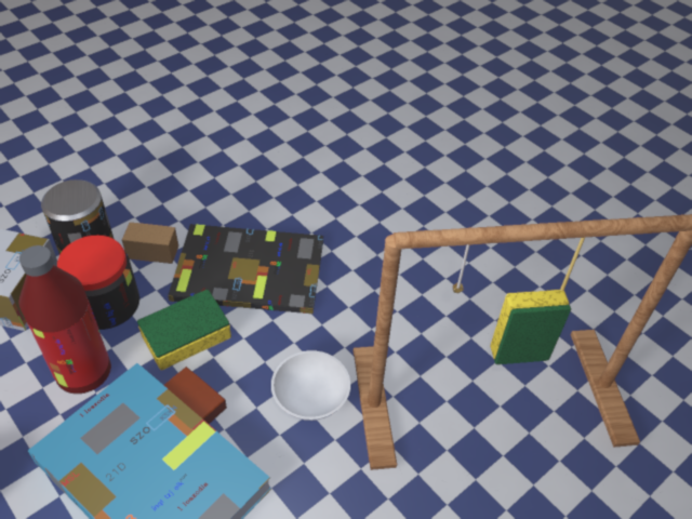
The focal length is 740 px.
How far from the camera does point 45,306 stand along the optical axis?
2.523ft

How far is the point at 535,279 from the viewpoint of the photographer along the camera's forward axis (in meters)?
1.029

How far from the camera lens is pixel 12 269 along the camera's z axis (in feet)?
3.012

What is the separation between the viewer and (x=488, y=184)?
3.780ft

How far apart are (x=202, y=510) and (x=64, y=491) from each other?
157 millimetres

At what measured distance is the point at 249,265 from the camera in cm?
101.2

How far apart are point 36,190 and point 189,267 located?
11.55 inches

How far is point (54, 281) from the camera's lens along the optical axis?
0.766m

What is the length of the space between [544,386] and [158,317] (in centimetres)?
48.5

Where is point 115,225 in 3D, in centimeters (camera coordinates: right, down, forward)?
(-33.2, -4.9, 106.8)

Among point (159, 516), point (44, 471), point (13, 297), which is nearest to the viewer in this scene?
point (159, 516)

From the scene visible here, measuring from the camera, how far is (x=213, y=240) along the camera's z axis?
104.0cm

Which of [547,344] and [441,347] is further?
[441,347]

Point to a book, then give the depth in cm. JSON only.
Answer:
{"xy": [249, 268], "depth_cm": 100.8}

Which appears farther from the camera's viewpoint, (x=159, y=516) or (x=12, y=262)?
(x=12, y=262)

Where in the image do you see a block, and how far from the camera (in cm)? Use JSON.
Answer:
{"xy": [197, 395], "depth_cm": 86.4}

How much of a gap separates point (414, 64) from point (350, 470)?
2.624 feet

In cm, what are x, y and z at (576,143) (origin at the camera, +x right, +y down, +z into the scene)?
(38.0, -19.2, 122.5)

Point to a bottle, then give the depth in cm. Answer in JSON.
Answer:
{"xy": [63, 323], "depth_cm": 78.7}

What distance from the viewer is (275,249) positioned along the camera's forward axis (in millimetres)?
1033
